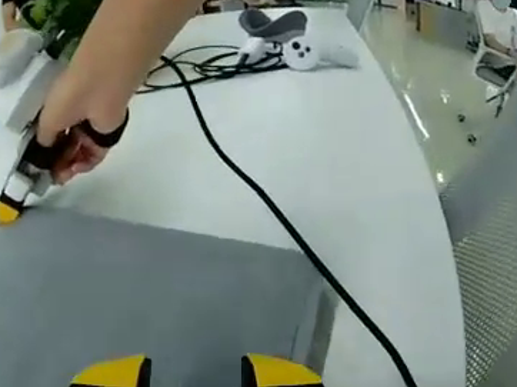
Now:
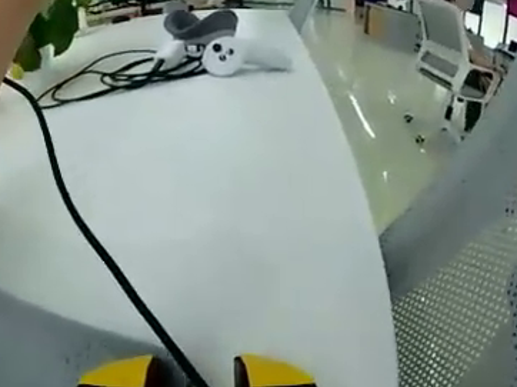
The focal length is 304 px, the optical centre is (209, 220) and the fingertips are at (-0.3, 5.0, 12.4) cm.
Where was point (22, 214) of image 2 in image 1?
[140, 179]
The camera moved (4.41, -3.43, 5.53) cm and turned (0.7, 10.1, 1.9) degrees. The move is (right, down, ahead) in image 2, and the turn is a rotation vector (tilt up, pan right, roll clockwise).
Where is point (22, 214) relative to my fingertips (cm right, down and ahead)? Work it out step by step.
In image 1: (140, 179)
Lens distortion: too large to triangulate
Depth: about 22.6 cm
Right of the camera: about -16.2 cm
Down from the camera: about -0.5 cm
Offset = (right, down, depth) - fingertips = (-16.2, -0.5, 22.6) - (-0.3, 5.0, 12.4) = (-15.9, -5.5, 10.2) cm
Between the fingers? no
